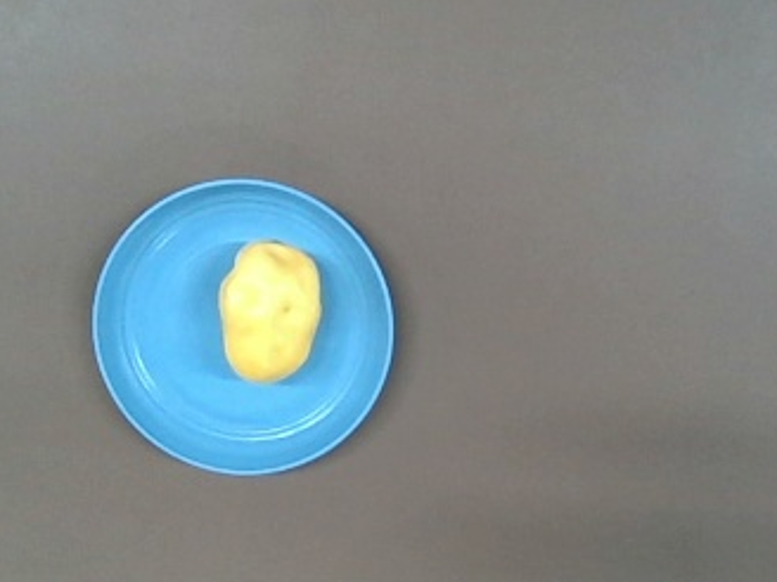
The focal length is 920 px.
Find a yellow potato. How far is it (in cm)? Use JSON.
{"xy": [271, 292], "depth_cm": 56.9}
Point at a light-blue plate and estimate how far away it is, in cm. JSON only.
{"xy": [219, 422], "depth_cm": 63.7}
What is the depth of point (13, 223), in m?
0.62
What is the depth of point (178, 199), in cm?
59.7
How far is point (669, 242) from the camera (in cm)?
61.7
